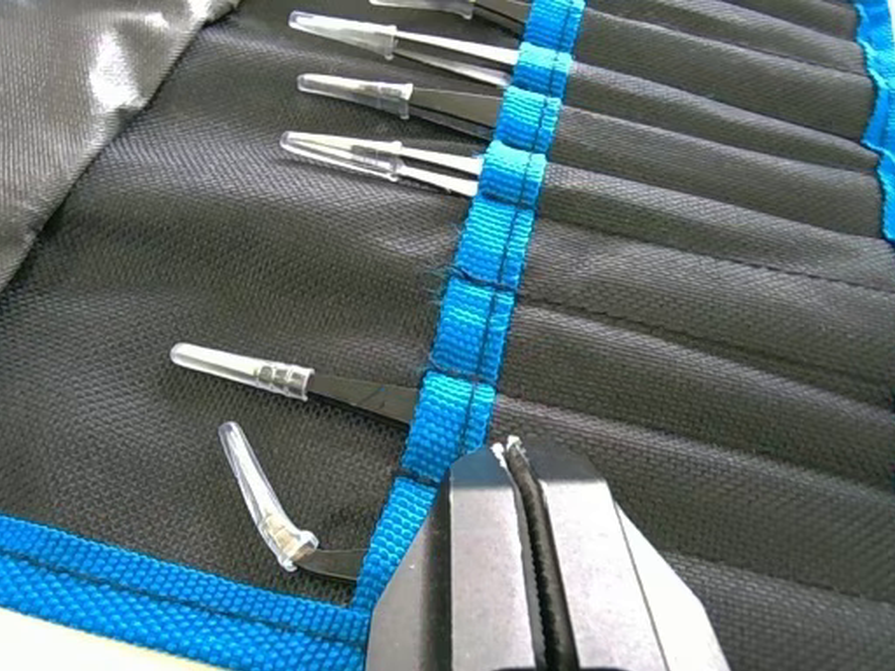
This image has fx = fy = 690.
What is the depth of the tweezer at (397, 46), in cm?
16.6
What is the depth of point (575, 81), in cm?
15.9
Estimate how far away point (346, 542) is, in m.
0.10
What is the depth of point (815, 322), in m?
0.12
